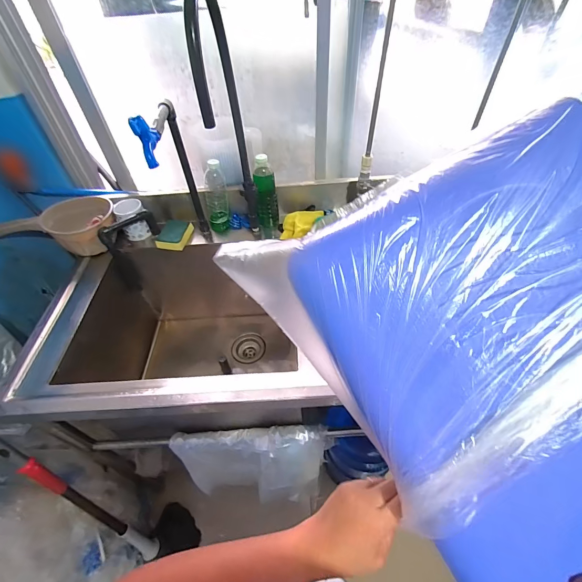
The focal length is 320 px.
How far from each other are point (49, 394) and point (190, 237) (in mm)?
532

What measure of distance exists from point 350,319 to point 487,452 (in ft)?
0.477

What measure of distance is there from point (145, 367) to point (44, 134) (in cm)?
73.6

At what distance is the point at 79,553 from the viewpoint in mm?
878

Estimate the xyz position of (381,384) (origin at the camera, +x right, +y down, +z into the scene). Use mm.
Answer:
(78, 80, 274)

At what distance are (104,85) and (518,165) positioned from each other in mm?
1058

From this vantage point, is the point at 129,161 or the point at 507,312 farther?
the point at 129,161

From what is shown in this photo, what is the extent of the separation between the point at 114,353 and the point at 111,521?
499 millimetres

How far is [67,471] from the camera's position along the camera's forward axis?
98.3 centimetres

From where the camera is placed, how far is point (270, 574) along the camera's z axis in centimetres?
32.6

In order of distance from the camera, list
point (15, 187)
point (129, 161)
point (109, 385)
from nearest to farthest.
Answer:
point (109, 385)
point (15, 187)
point (129, 161)

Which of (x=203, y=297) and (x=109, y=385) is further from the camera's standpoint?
(x=203, y=297)

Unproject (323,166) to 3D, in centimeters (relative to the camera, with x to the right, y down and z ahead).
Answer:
(10.4, -39.4, 100.3)

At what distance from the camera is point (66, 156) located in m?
0.929

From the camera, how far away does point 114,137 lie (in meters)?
0.963

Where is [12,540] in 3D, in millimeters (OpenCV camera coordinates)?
(-628, 562, 716)

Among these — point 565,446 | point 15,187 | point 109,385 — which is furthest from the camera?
point 15,187

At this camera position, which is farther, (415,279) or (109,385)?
(109,385)

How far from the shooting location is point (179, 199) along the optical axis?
40.11 inches

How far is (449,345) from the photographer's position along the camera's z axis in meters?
0.255

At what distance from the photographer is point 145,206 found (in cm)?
96.2

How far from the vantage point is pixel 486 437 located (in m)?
0.249

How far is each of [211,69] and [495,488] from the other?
1.030 m
